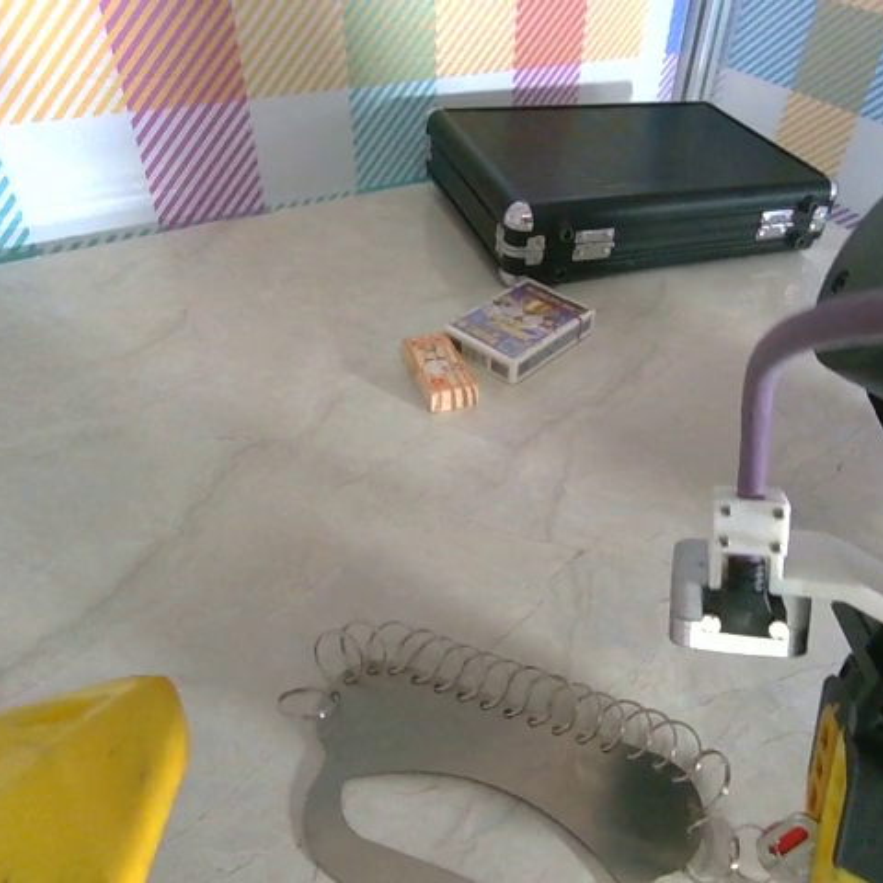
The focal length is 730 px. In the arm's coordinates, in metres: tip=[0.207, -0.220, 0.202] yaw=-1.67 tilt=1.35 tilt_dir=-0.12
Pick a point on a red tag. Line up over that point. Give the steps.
Red tag: pixel (790, 839)
Spot straight below the gripper: below the picture
Error right in the picture ≈ 0.100 m
Error up in the picture ≈ 0.053 m
Picture right, in the arm's axes = (cos(yaw), sin(yaw)) = (cos(-1.67), sin(-1.67)) = (-0.099, -0.995)
Picture up, in the arm's axes = (-sin(yaw), cos(yaw)) = (0.995, -0.099)
Move = error right × picture right + error up × picture up = 0.100 × (-0.099, -0.995) + 0.053 × (0.995, -0.099) = (0.043, -0.105) m
Target = tip + move = (0.207, -0.220) + (0.043, -0.105) = (0.250, -0.325) m
Length of the move = √(0.043² + (-0.105)²) = 0.113 m
Lined up before the move (within 0.02 m)? 0.113 ≥ 0.02, so no
